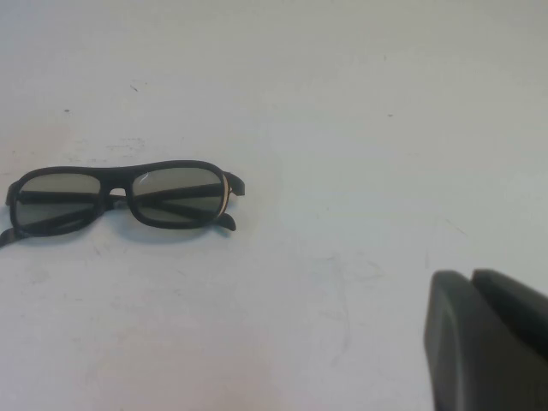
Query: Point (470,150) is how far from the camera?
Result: 385 millimetres.
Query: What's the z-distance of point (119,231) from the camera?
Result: 330 millimetres.
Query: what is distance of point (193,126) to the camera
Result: 411 millimetres.
